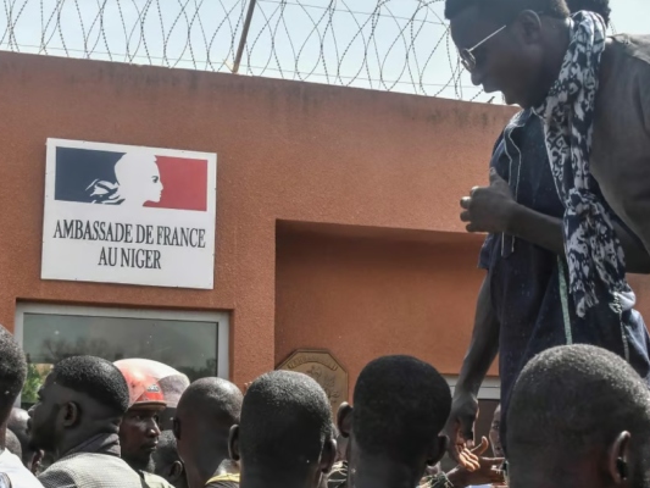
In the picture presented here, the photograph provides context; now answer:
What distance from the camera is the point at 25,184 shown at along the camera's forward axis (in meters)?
7.71

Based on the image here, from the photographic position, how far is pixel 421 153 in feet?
28.8

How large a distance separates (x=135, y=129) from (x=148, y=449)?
11.2 ft

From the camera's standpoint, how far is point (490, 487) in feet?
13.3

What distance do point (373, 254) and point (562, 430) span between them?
712 centimetres

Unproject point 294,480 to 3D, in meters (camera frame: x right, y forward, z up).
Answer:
(-0.08, 2.96, -0.59)

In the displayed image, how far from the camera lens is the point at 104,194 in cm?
786

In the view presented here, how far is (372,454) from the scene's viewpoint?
2890mm

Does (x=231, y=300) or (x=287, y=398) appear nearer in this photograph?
(x=287, y=398)

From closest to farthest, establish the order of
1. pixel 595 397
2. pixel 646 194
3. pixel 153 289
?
pixel 595 397
pixel 646 194
pixel 153 289

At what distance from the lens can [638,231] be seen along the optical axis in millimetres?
2860

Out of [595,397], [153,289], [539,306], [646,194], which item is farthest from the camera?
[153,289]

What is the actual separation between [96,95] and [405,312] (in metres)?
2.84

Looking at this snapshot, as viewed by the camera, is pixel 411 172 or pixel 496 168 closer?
pixel 496 168

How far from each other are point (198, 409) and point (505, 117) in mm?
5345

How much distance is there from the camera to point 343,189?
8502 millimetres

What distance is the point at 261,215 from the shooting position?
27.1 feet

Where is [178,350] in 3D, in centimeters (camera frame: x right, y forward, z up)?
(-100, 810, -73)

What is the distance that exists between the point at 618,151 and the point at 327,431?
1.03 m

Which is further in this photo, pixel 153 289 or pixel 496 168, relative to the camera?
pixel 153 289

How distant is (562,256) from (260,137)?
525 centimetres

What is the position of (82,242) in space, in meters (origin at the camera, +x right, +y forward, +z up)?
(-1.60, 7.78, 0.01)

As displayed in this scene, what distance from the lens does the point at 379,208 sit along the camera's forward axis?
8575 mm
